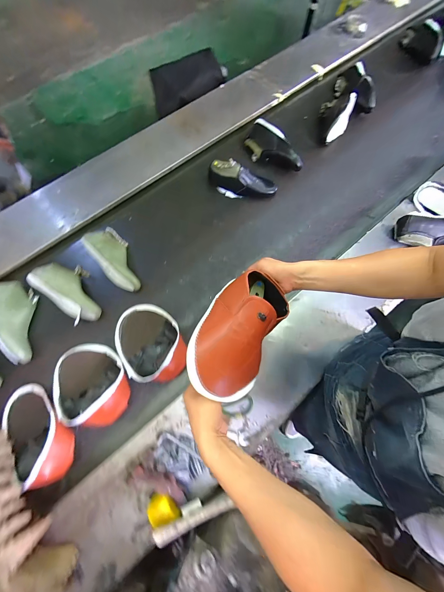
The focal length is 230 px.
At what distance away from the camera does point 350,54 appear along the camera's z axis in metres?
1.002

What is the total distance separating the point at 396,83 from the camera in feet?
3.128

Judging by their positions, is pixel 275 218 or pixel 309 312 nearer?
pixel 309 312

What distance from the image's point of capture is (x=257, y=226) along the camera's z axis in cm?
86.6

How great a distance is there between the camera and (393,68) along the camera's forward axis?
956 millimetres

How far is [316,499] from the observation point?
2.013ft

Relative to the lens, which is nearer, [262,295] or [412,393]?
[412,393]

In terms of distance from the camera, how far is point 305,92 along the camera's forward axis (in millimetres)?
1017

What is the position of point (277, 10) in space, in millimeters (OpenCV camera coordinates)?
(421, -2153, 1754)

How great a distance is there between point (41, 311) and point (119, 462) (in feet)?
1.641

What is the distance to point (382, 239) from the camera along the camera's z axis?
0.784m

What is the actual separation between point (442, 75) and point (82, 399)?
1805 mm

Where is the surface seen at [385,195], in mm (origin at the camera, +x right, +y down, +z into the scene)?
(598, -371, 855)

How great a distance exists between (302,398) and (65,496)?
65.6 cm

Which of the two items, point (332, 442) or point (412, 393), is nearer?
point (412, 393)

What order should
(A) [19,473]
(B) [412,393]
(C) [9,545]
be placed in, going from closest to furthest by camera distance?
(B) [412,393], (C) [9,545], (A) [19,473]

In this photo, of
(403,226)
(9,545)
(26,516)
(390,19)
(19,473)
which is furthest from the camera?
(390,19)

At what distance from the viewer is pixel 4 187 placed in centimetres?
86.9

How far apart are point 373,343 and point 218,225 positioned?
612 mm

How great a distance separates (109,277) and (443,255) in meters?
0.817

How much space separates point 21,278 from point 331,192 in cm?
111.2

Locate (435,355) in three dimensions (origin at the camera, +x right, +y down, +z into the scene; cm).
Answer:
(24.2, 6.7, 26.6)

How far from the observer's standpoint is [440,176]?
0.827 meters
